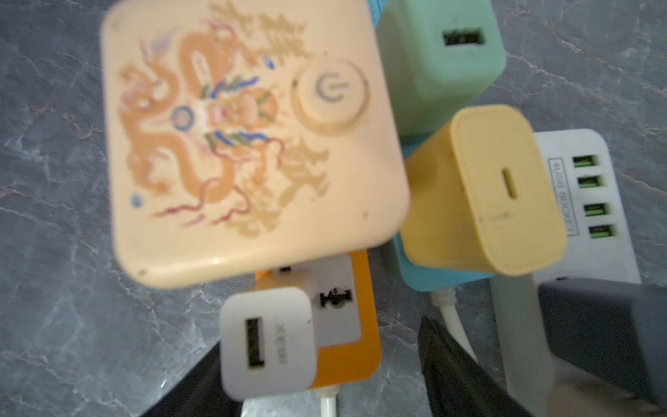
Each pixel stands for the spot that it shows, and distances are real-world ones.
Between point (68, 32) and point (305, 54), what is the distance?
19.4 cm

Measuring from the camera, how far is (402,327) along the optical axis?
123 millimetres

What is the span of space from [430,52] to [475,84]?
1.6 centimetres

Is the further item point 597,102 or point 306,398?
point 597,102

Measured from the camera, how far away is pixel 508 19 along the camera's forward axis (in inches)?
5.97

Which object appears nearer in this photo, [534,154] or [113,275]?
[534,154]

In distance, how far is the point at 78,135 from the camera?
13.3 cm

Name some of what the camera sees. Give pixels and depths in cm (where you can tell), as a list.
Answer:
- orange socket strip (360,353): 9.0 cm
- white USB plug (266,343)
- white USB strip (584,202): 10.6 cm
- green charger (440,68): 6.5 cm
- blue strip (419,275): 10.0 cm
- yellow charger (483,195): 6.0 cm

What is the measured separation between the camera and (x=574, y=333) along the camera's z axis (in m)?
0.085

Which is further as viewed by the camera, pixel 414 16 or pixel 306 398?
pixel 306 398

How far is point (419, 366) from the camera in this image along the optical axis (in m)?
0.120

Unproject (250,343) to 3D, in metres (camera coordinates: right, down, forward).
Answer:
(-0.021, 0.033, 0.060)

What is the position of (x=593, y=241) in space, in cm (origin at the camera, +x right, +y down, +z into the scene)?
(11.5, 1.5, 10.3)

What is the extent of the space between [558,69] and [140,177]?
8.65 inches

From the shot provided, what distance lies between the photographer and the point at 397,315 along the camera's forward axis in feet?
0.405

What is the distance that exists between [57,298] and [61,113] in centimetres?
9.6

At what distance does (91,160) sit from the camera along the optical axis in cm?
13.1

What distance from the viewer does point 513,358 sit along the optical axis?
116 millimetres
